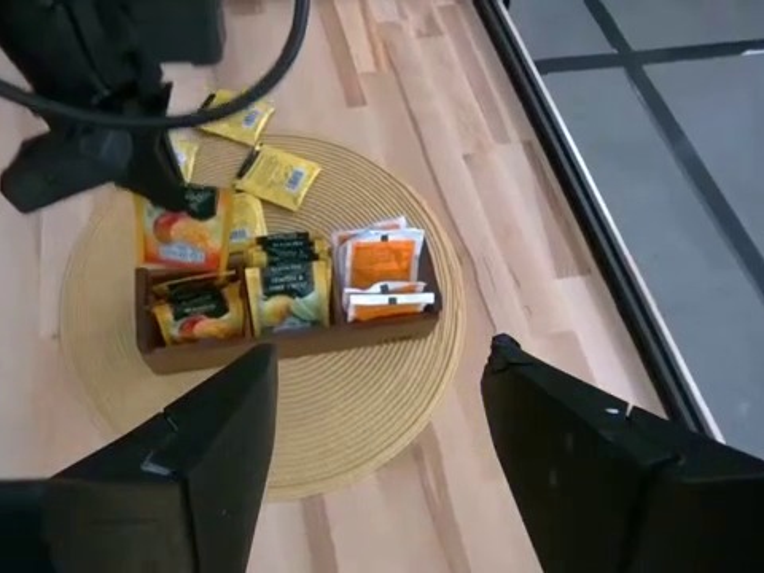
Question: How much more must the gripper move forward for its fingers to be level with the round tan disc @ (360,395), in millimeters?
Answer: About 290 mm.

